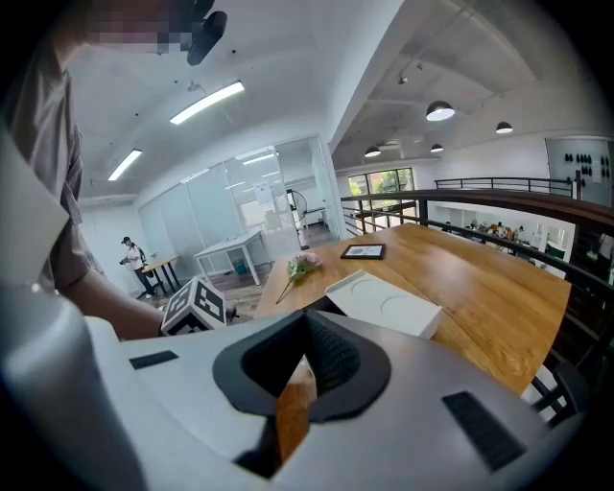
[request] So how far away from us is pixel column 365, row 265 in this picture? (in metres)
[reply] Close to 0.6 metres.
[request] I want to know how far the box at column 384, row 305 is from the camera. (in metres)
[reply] It's about 0.3 metres away.
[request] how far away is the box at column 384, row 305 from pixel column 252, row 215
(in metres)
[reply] They're about 3.0 metres apart.
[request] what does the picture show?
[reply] a gripper's view of a wooden table with a white box, some flowers and a dark-framed item on it, with a person close by on the left and another in the background.
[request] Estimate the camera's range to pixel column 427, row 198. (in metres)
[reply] Its depth is about 0.8 metres.
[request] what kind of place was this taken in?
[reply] it's a bright indoor office-like space with white walls and an upper-level railing.
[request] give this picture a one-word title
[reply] workspace
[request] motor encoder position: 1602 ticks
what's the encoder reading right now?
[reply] 1602 ticks
